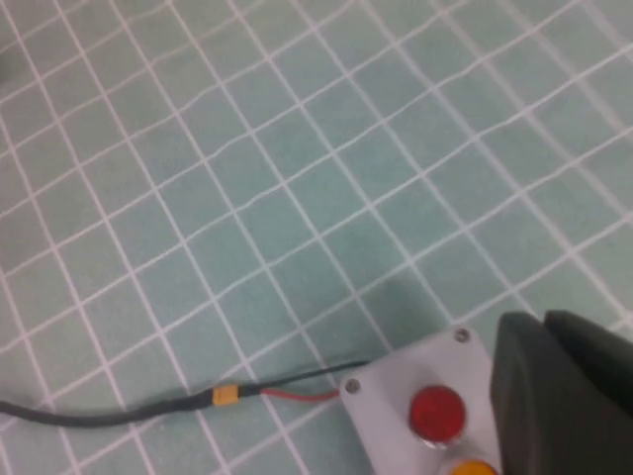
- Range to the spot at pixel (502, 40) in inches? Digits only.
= 17.0
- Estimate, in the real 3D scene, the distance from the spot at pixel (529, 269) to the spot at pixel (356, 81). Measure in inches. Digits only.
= 7.2
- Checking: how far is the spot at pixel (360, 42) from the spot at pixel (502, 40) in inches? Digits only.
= 4.0
